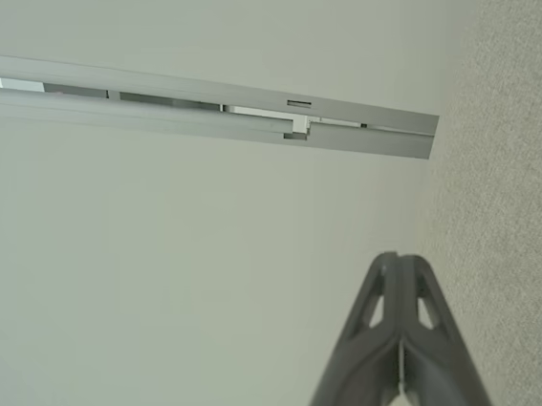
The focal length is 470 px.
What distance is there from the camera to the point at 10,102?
53.9 centimetres

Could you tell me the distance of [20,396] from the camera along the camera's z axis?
0.67 m

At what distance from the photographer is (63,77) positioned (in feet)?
1.72

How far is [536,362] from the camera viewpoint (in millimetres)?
214

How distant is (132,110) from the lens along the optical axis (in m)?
0.54
